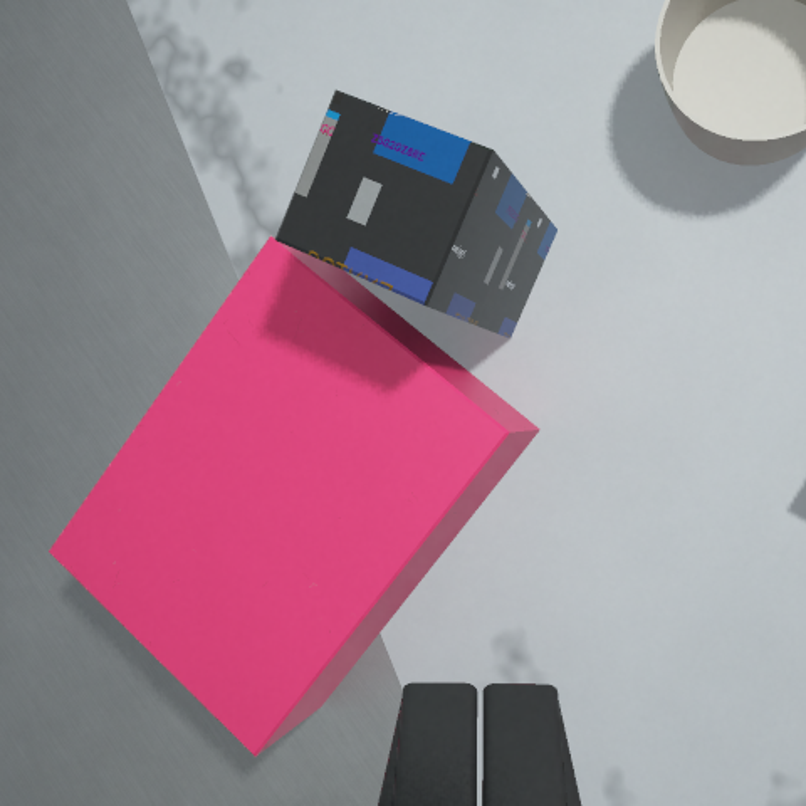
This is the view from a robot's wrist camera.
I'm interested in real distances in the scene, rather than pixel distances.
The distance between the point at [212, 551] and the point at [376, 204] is 4.7 inches.
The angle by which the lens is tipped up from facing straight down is 18 degrees.
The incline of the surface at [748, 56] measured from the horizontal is 0 degrees.
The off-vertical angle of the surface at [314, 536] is 90 degrees.
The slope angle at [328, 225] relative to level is 0 degrees.
